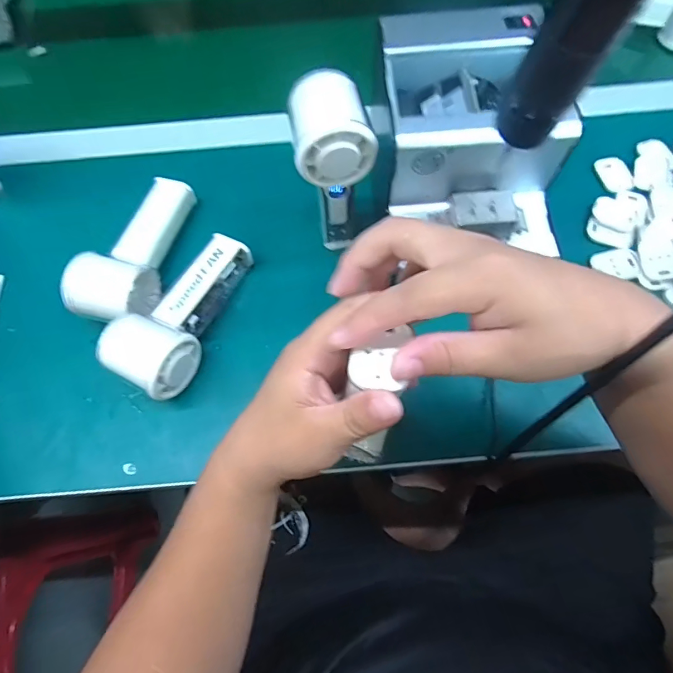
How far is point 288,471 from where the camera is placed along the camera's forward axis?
0.789 ft

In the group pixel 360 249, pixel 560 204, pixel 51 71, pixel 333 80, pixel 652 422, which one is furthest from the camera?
pixel 51 71

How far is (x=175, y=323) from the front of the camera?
14.36 inches

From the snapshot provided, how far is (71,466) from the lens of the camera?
1.218 feet

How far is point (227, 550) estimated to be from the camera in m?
0.271

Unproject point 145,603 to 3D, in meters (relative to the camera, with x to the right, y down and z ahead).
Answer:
(-0.115, 0.160, 0.263)

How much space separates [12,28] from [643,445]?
2.608 feet

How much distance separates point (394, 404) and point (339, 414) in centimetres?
3.1

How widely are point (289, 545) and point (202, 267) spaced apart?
302mm

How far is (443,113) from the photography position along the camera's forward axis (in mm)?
336

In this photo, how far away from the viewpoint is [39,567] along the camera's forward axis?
0.655 meters

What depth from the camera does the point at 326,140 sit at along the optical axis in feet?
0.967

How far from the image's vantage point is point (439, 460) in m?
0.359

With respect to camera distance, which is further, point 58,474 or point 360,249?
point 58,474

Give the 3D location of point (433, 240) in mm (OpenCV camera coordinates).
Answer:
(47, -47, 212)

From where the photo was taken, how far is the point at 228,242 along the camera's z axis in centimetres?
40.1

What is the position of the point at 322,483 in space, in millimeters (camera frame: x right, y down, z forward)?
(-16, 168, 500)

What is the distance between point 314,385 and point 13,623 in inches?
26.79

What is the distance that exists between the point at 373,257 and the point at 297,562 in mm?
369

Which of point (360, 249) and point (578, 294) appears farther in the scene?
point (360, 249)

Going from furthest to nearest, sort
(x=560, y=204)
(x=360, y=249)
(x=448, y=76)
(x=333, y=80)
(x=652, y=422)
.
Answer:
(x=560, y=204)
(x=448, y=76)
(x=333, y=80)
(x=652, y=422)
(x=360, y=249)

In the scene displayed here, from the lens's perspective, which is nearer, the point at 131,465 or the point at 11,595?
the point at 131,465

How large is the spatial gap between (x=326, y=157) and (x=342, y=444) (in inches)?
7.82
